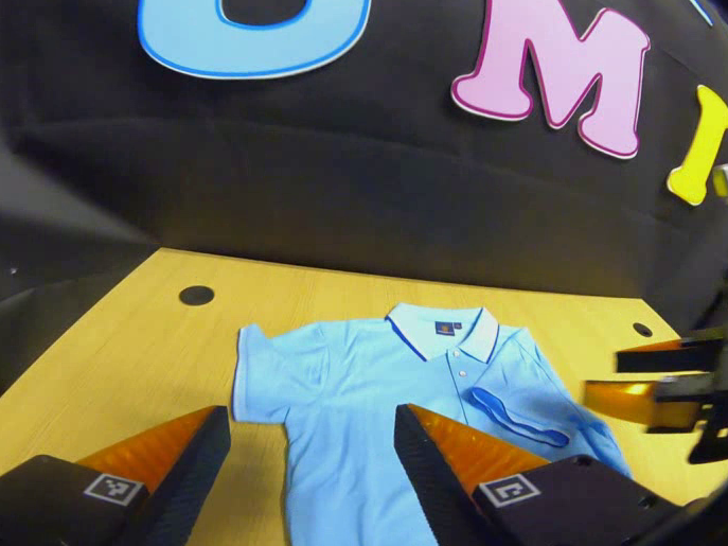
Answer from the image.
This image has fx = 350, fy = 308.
<question>Which of pixel (571, 148) or pixel (113, 358) is the shorter distance from the camera? Answer in a sentence.</question>
<answer>Of pixel (571, 148) and pixel (113, 358), the lower depth value goes to pixel (113, 358).</answer>
<question>need distance pixel (258, 417) to pixel (173, 364)
[m] Answer in a sentence.</question>
<answer>Measured point to point, pixel (258, 417) and pixel (173, 364) are 0.115 meters apart.</answer>
<question>How far apart are pixel (571, 148) and pixel (171, 36) in real space, point to point? [m] Answer in a sentence.</question>
<answer>distance from pixel (571, 148) to pixel (171, 36) is roughly 0.558 meters</answer>
<question>How far away does pixel (396, 509) sit from the point where this was shot? [m] Answer in a sentence.</question>
<answer>Measured from the camera, pixel (396, 509) is 0.228 meters away.</answer>
